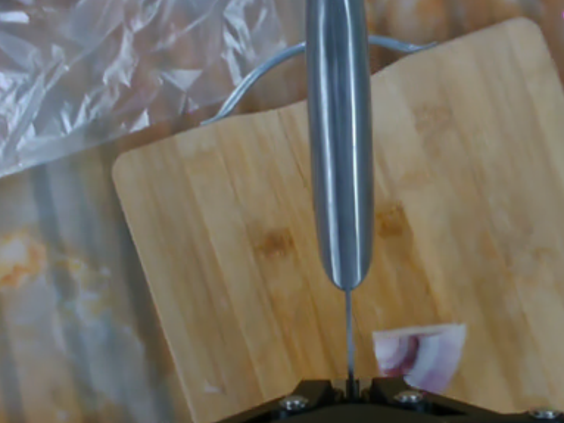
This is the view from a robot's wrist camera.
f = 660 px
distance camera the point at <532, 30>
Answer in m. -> 0.332 m
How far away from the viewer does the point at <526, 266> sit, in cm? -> 33.0 cm
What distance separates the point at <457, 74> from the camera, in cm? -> 33.7 cm
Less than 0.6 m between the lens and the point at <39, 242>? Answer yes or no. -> yes
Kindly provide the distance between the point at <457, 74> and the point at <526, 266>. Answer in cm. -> 10.5 cm
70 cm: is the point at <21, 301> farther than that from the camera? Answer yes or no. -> no
